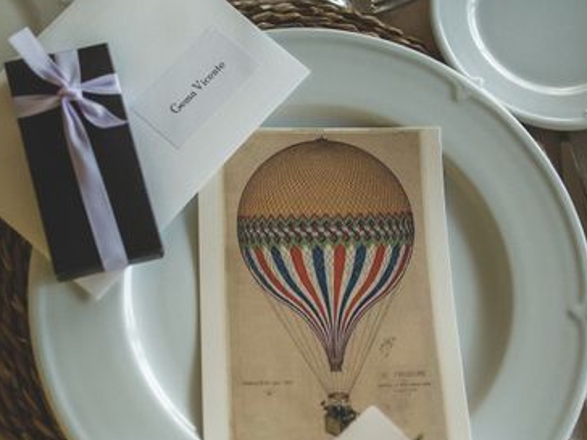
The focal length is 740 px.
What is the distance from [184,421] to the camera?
50cm

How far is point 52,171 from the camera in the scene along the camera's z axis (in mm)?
513

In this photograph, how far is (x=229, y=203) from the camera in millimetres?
567

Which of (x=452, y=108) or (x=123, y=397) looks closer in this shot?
(x=123, y=397)

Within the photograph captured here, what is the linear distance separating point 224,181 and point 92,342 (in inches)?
6.2

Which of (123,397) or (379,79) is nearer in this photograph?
(123,397)

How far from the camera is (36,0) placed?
1.98ft

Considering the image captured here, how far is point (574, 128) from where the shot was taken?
622mm

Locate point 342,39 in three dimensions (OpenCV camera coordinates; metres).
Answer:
(0.04, -0.14, 0.59)

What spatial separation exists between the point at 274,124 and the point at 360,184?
8 cm

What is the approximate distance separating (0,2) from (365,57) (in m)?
0.29

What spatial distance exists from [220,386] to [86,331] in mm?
100

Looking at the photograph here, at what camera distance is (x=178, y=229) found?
0.56 meters

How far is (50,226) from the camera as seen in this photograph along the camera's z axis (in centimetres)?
50

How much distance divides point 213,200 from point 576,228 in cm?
27

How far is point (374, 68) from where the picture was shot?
59cm

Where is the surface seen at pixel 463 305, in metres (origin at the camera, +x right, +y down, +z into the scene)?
(0.13, 0.07, 0.56)

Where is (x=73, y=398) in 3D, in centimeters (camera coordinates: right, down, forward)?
(-14, 12, 48)

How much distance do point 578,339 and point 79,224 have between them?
1.18 ft

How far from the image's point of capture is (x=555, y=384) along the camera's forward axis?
521 mm
